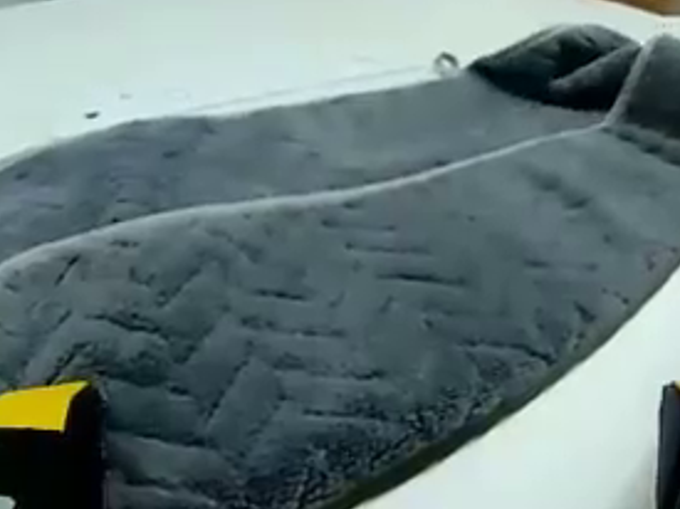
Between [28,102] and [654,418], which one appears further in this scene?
[28,102]

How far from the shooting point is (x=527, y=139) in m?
0.282

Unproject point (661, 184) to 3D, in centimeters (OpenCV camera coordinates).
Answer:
(17.3, -3.2, 24.4)

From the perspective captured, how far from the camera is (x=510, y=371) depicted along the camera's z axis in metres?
0.148

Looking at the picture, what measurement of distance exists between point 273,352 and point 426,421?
4.7 cm

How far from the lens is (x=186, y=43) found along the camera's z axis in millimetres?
450

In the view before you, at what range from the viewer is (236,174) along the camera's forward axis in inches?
9.35

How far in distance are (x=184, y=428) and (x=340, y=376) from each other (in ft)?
0.146

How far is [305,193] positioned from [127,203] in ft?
0.251

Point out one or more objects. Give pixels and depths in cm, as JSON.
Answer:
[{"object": "grey towel", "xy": [312, 287], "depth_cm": 17.3}]

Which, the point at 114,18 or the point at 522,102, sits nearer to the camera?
the point at 522,102

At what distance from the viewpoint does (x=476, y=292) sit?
0.573ft

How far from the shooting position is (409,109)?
313mm

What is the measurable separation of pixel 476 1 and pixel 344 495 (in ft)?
2.716

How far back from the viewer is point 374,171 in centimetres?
24.6

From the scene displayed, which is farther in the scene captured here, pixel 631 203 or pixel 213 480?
pixel 631 203

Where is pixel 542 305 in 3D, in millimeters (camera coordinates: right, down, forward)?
(69, 19, 171)

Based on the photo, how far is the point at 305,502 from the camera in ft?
0.366
